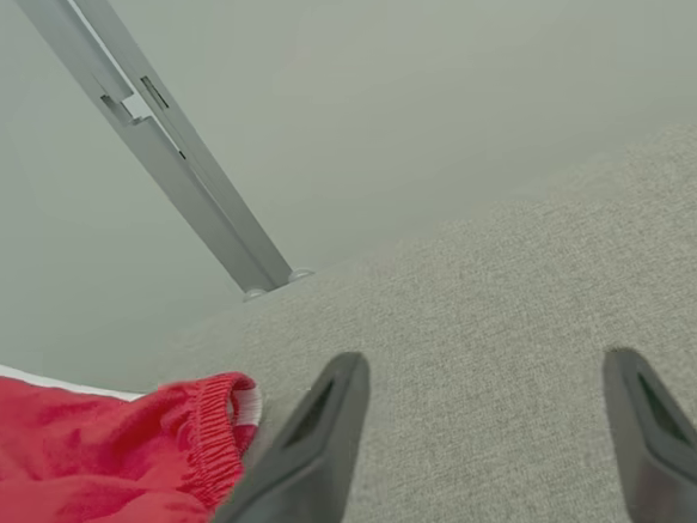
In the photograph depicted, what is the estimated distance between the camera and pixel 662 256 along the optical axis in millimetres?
249

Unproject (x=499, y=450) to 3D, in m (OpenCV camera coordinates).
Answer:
(0.055, 0.070, 0.207)

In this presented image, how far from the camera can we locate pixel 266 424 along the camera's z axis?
290mm

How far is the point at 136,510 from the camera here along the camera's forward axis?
0.775 feet

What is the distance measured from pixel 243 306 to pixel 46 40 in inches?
15.47

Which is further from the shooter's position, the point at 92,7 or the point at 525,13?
the point at 92,7

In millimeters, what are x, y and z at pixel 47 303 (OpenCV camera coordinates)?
(-377, 57, 830)

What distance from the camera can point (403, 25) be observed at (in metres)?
0.616

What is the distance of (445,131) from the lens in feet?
2.175

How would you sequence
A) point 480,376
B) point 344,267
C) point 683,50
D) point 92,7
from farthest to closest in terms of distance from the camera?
point 92,7, point 683,50, point 344,267, point 480,376

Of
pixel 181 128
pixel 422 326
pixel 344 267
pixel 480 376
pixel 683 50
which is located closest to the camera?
pixel 480 376

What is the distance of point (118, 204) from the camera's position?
0.752 meters

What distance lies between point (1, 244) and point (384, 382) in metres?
0.674

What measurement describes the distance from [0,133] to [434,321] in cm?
61.4

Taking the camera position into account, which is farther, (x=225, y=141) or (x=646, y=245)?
(x=225, y=141)

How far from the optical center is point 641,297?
23.4 cm

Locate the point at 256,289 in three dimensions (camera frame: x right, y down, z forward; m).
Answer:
(-0.114, 0.037, 0.796)

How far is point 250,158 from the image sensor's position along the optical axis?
0.707 meters

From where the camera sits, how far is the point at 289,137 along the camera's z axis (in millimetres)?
688

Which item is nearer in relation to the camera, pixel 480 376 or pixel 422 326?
pixel 480 376

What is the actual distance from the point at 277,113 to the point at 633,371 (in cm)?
62.2

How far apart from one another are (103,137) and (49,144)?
0.196 ft

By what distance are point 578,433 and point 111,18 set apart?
2.045 feet
